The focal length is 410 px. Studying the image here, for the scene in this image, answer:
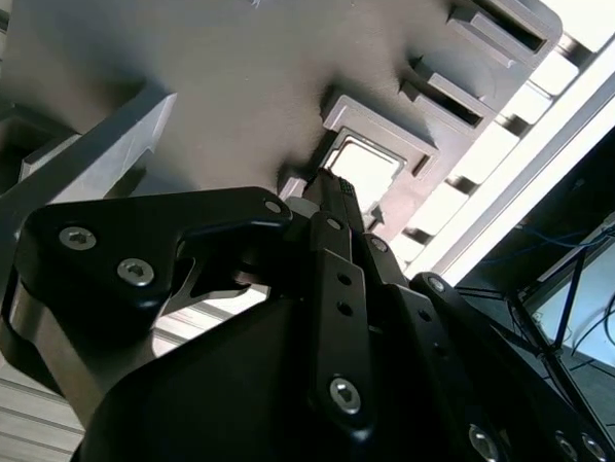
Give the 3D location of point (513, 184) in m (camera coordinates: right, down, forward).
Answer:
(0.115, -0.026, 0.228)

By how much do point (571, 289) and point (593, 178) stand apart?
32.3cm

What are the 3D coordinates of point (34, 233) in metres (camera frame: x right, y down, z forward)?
(-0.049, 0.000, 0.071)

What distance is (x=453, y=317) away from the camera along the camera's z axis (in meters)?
0.11

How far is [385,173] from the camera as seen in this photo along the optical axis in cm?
20.2

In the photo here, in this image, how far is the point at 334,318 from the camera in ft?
0.27

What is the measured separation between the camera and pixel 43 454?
1.258 feet

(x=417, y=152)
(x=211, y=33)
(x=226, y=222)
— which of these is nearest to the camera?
(x=226, y=222)

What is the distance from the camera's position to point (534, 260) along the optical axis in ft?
4.37

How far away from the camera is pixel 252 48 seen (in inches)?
7.16

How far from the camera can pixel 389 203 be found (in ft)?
0.74

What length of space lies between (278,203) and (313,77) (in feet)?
0.31

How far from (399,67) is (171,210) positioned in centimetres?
13.8

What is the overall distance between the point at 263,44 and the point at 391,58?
0.06 m

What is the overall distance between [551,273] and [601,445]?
1103 mm

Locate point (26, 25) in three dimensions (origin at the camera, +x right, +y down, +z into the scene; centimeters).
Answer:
(-12.6, -9.2, 17.6)

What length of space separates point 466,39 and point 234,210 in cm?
14.2

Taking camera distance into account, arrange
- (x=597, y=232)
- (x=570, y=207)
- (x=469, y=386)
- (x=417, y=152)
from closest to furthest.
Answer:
(x=469, y=386), (x=417, y=152), (x=597, y=232), (x=570, y=207)

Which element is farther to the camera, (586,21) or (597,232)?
(597,232)

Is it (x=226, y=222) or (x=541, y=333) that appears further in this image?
(x=541, y=333)

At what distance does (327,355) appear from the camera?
2.77 inches

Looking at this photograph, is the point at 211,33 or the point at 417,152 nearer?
the point at 211,33

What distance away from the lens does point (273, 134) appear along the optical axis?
204 millimetres
